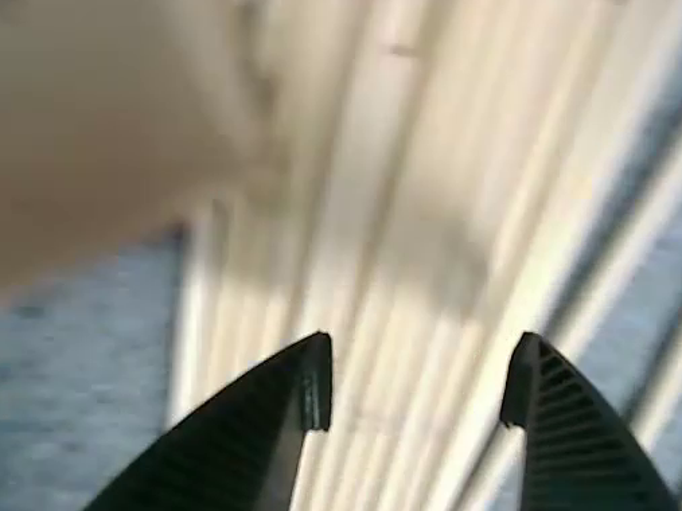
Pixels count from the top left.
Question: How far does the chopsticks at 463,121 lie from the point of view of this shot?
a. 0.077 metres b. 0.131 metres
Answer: b

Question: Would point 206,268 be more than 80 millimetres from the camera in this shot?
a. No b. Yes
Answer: b

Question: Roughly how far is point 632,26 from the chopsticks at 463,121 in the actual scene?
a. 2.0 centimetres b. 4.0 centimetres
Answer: b

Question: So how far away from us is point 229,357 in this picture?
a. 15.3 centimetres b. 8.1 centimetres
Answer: a

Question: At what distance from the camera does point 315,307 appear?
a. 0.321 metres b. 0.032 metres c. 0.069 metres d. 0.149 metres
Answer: d

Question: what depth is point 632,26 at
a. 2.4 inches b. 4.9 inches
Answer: b

